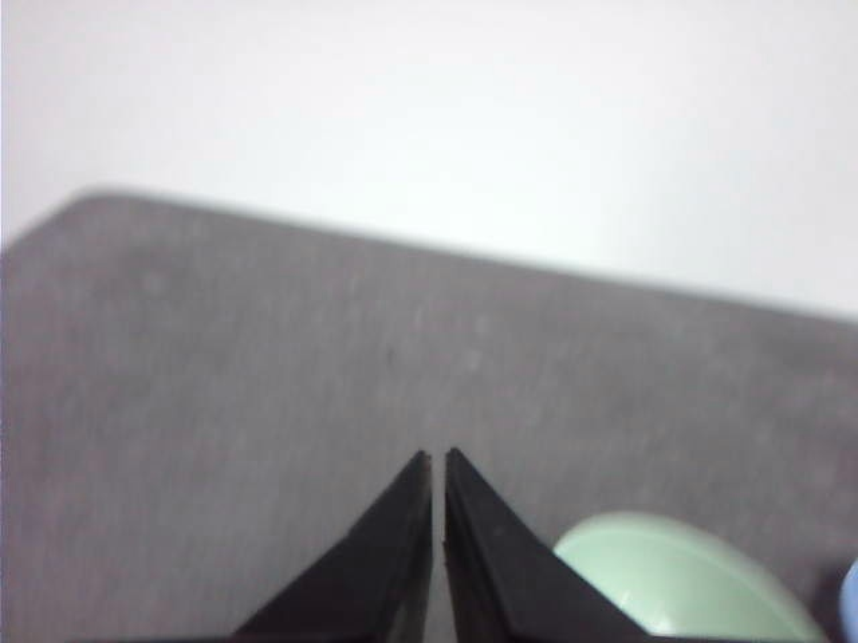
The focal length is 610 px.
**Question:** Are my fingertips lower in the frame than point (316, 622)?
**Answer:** No.

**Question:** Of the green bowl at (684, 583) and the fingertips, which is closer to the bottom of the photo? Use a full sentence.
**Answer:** The green bowl at (684, 583) is closer to the bottom edge than the fingertips.

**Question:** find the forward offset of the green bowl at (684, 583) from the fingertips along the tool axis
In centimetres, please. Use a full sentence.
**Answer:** In the gripper's forward direction, the gap from the tips to the green bowl at (684, 583) measures 14.9 centimetres.

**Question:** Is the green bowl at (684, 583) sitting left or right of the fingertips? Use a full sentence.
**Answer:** Aligning the TCP with the green bowl at (684, 583) requires a shift to the right.

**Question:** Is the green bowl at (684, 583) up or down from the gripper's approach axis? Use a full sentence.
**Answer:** In the tool frame, the vertical direction toward the green bowl at (684, 583) is down.

